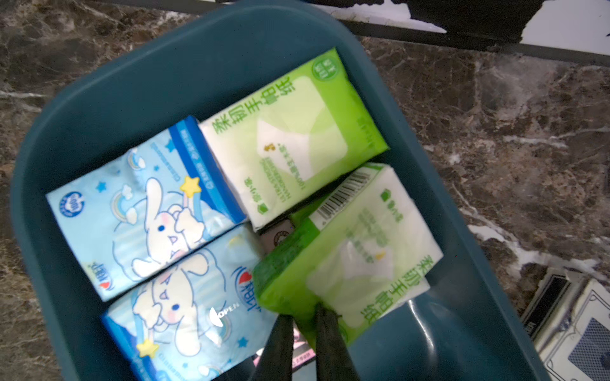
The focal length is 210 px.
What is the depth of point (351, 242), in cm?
8.7
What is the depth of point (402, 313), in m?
0.145
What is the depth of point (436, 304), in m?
0.130
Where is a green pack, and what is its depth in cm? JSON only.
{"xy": [297, 134], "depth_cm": 9.4}
